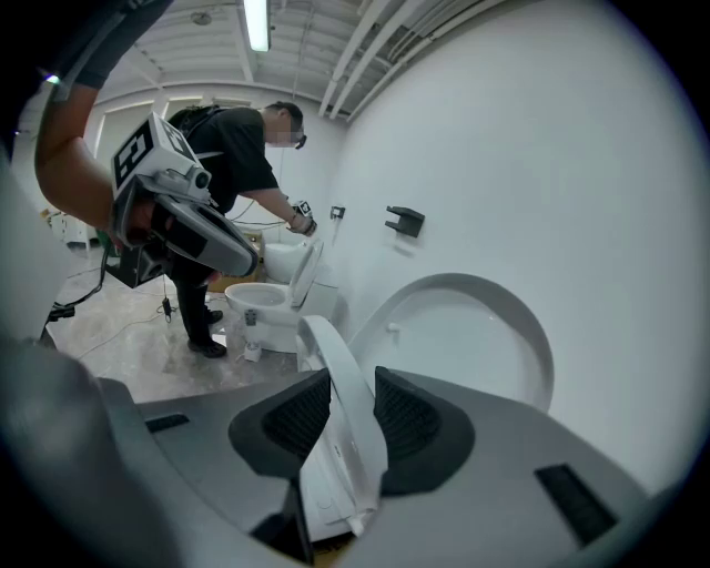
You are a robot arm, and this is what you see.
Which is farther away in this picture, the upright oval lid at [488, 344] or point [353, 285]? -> point [353, 285]
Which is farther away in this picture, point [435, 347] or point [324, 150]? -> point [324, 150]
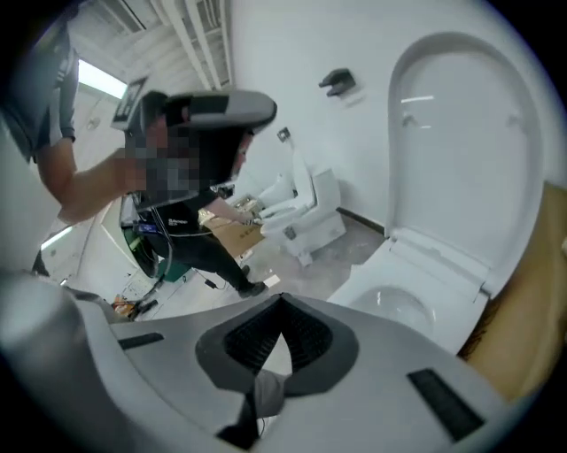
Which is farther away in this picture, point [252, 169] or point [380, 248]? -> point [252, 169]
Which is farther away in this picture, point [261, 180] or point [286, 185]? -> point [261, 180]
